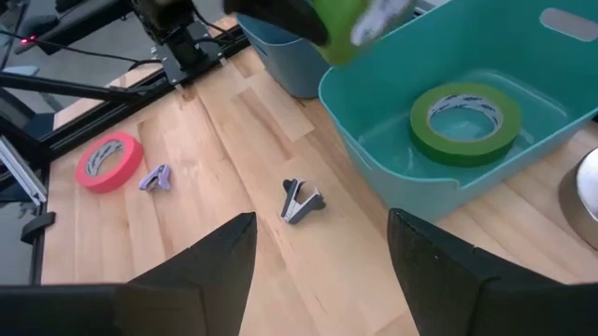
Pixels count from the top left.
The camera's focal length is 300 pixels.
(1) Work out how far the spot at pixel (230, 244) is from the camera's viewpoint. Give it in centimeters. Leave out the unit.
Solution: 7.5
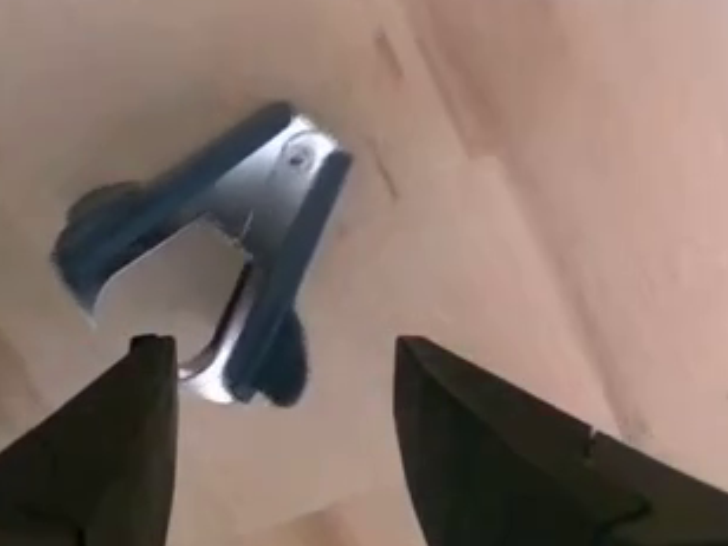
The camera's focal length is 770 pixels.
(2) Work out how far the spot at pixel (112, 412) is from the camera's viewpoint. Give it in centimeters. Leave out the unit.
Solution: 7.7
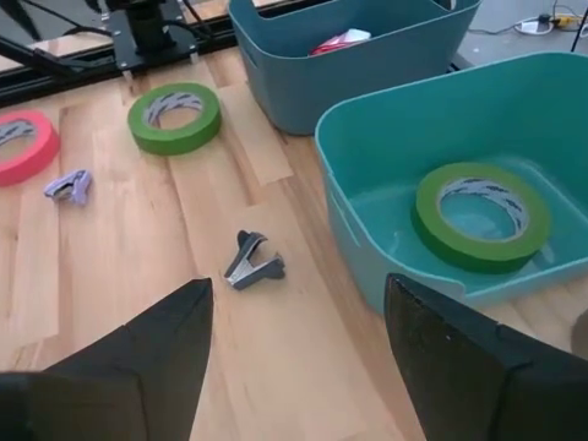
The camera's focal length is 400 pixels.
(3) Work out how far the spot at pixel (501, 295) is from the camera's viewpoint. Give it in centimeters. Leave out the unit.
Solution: 31.7
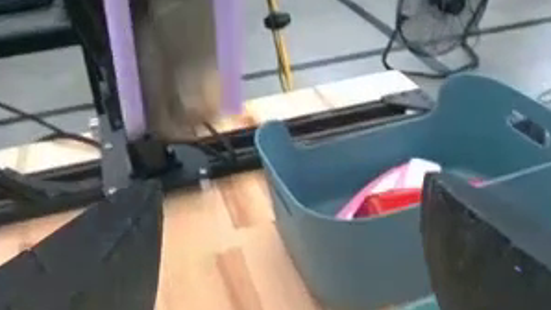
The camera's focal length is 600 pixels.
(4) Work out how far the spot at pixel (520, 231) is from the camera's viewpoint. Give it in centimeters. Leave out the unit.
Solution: 8.3
